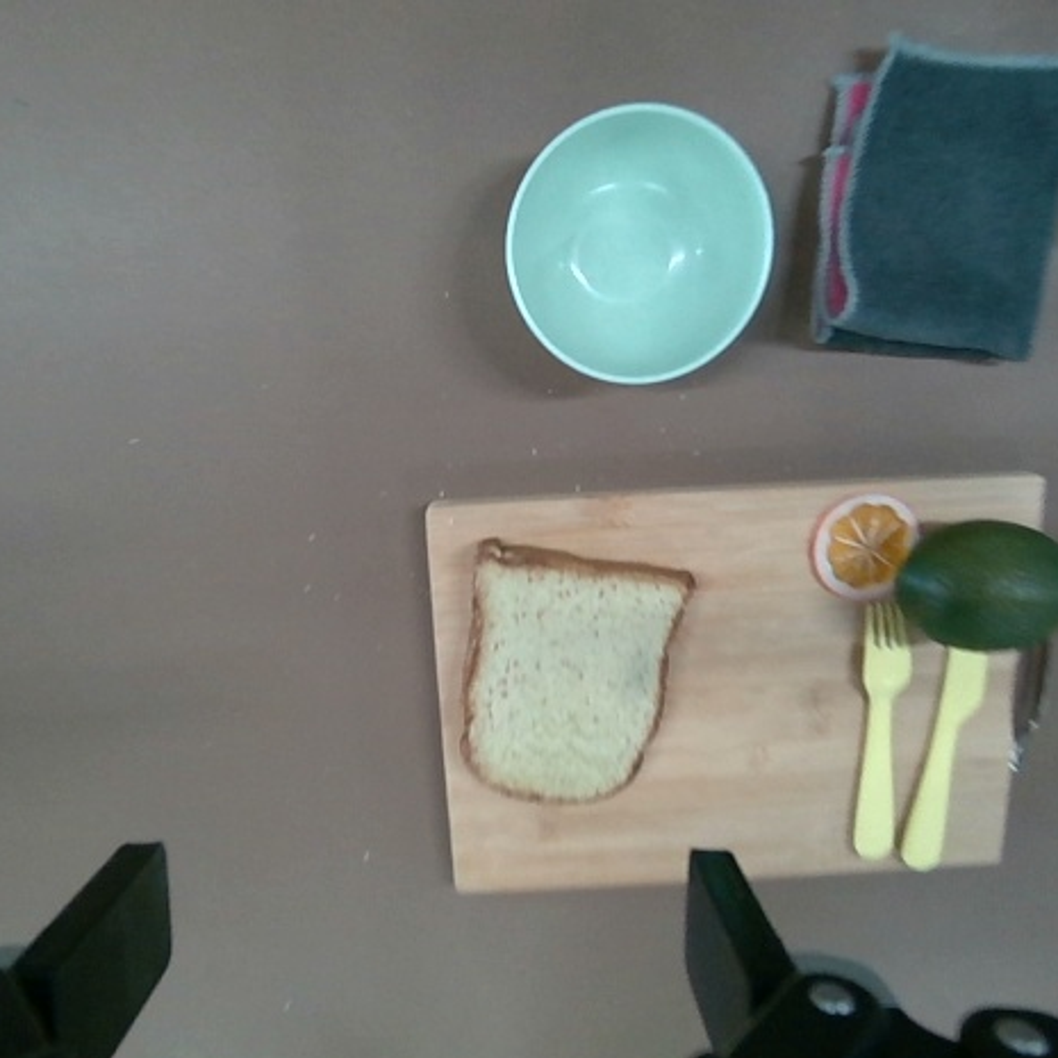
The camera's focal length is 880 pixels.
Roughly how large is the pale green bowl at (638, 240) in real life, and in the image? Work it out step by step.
True size ~ 12.0 cm
Opposite edges: (639, 103), (639, 383)
Size in the image = 383 - 103 = 280 px
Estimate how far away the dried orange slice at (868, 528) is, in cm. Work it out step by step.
True size ~ 5.7 cm
Opposite edges: (837, 592), (886, 494)
Size in the image = sqrt((886 - 837)**2 + (592 - 494)**2) = 110 px
Depth = focal length * true size / size in the image = 880 * 5.7 / 110 = 45.6 cm
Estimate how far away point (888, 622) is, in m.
0.476
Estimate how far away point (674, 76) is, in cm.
42.2
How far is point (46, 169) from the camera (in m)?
0.432
